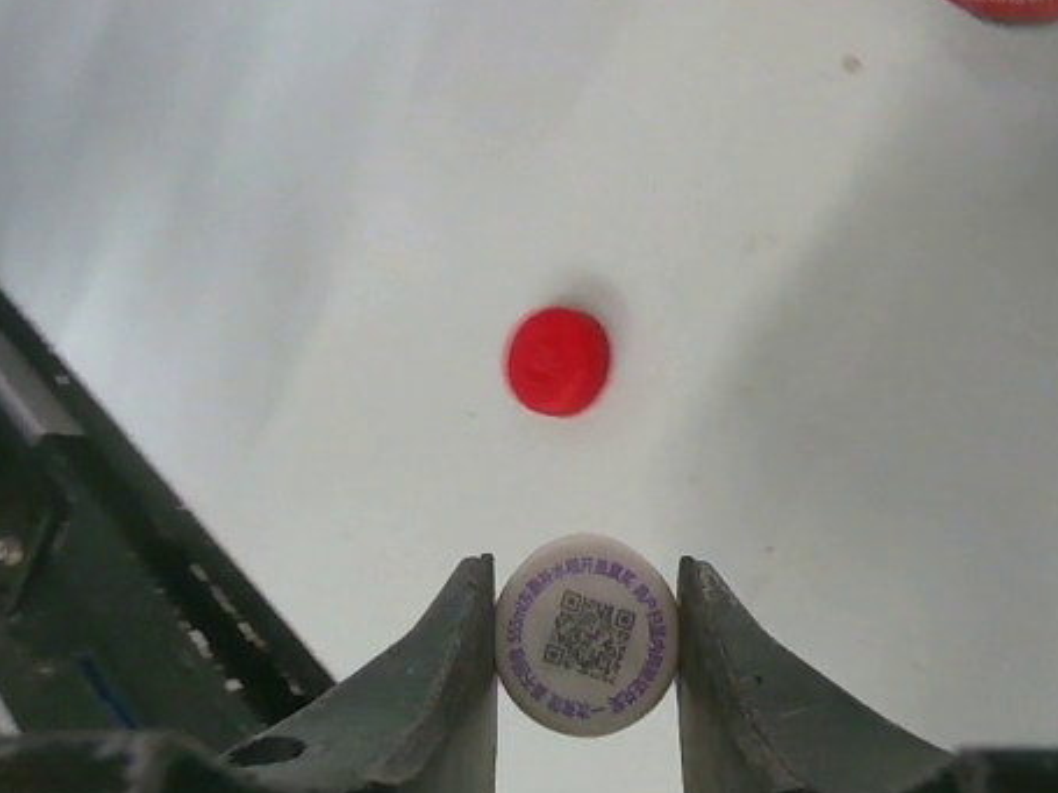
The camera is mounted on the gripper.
### the white cap at (587, 617), width
2.4 cm

### Grasp planning: width of the red cap at (561, 345)?
3.1 cm

### Now determine: the red cap at (561, 345) or the white cap at (587, 617), which is farther from the camera?
a: the red cap
b: the white cap
a

